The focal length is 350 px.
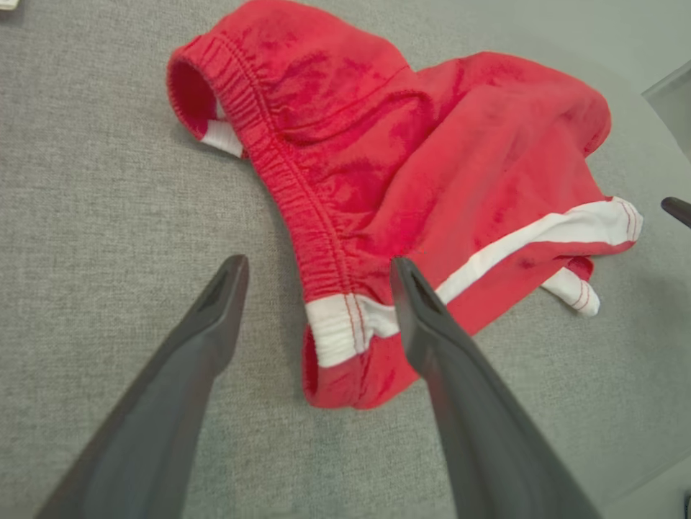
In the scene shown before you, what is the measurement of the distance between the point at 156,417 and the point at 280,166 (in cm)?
11.7

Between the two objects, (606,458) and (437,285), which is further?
(606,458)

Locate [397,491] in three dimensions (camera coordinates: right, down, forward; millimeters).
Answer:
(23, 104, 162)

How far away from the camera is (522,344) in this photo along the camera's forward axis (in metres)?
0.219

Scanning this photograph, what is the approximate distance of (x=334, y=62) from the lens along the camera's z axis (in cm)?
15.3

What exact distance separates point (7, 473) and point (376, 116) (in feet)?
0.647

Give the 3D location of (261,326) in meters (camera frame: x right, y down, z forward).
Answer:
(-0.036, 0.029, 0.148)

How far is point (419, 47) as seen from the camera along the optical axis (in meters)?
0.282

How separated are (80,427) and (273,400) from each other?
6.9 cm

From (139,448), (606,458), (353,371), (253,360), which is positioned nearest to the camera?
(139,448)

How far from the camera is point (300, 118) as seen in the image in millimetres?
153

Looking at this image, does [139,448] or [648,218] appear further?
[648,218]

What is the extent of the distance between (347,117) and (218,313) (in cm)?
11.4

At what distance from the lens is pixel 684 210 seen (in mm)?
278

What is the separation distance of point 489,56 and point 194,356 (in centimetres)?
26.8

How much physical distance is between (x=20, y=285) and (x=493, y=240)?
0.202 meters

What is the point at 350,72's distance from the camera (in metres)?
0.160

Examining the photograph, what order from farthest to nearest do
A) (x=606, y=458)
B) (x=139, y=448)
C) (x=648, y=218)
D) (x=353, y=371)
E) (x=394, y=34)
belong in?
(x=648, y=218) > (x=394, y=34) > (x=606, y=458) > (x=353, y=371) > (x=139, y=448)

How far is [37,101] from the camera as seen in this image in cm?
13.2

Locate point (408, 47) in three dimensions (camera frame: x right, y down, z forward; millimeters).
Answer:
(49, -166, 274)

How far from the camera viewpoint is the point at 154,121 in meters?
0.153

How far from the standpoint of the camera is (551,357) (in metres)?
0.228
